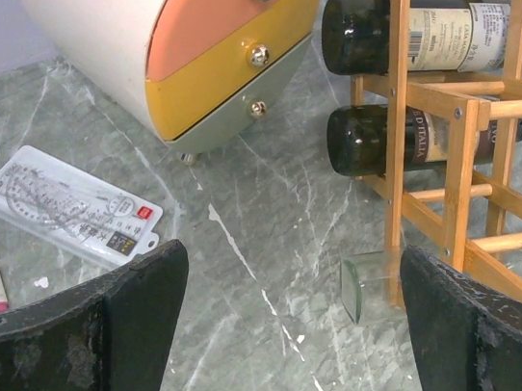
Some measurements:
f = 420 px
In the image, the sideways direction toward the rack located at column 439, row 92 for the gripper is right.
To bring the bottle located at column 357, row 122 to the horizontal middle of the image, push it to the left.
